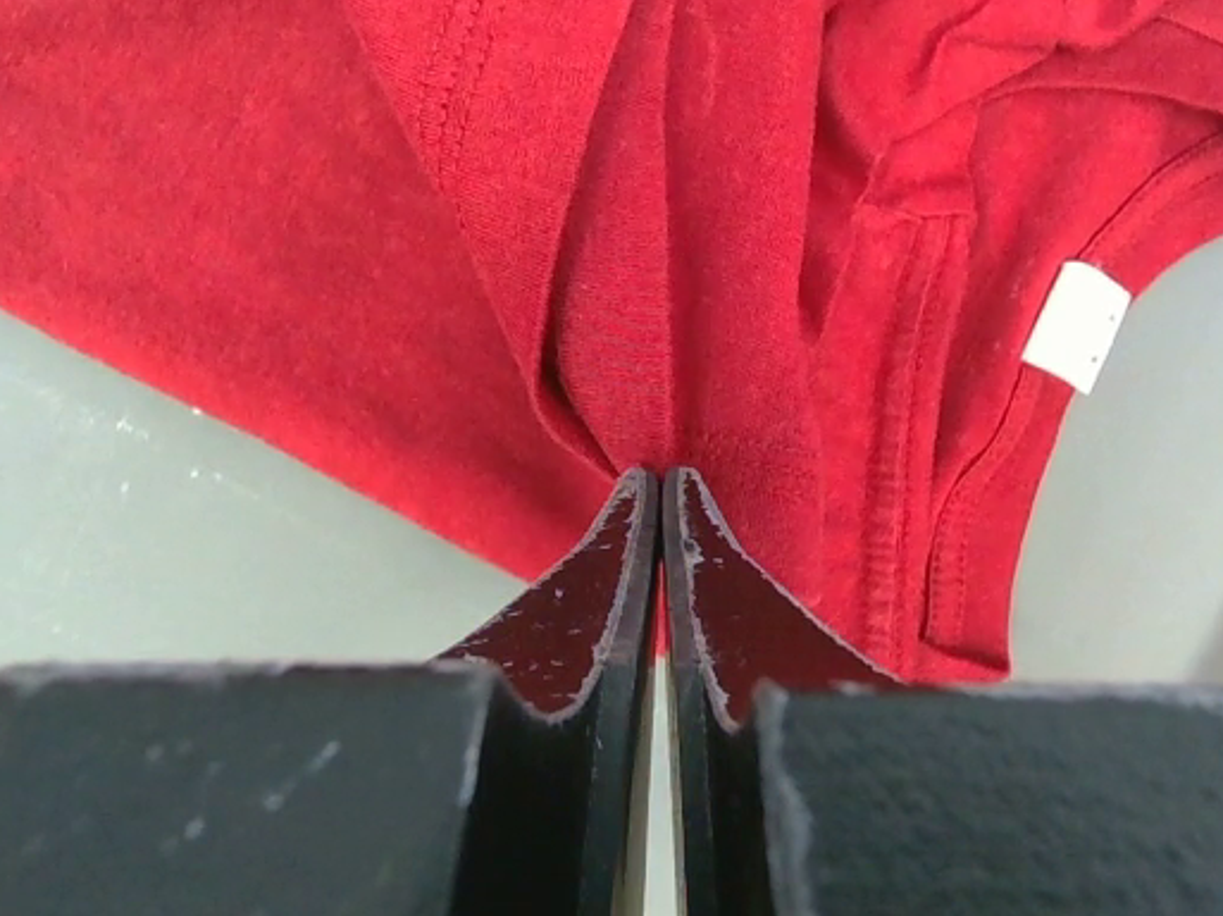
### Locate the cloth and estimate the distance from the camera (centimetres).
<640, 63>, 16.6 cm

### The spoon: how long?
I don't see any spoon in this image.

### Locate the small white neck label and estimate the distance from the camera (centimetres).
<1078, 325>, 21.7 cm

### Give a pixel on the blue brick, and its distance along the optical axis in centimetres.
I don't see a blue brick.

